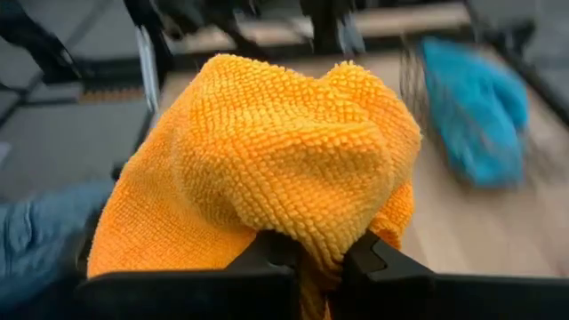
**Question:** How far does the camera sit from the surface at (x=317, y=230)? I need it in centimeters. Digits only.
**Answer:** 7.2

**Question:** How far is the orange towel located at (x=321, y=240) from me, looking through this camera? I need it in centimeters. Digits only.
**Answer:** 7.2

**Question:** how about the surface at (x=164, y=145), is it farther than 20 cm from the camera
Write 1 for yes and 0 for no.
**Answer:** 0

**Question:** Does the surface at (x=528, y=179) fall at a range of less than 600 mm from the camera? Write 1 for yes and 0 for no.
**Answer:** 1

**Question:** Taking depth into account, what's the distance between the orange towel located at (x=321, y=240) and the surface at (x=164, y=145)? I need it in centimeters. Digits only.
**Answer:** 6.8

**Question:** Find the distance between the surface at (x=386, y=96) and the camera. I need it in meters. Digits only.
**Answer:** 0.088

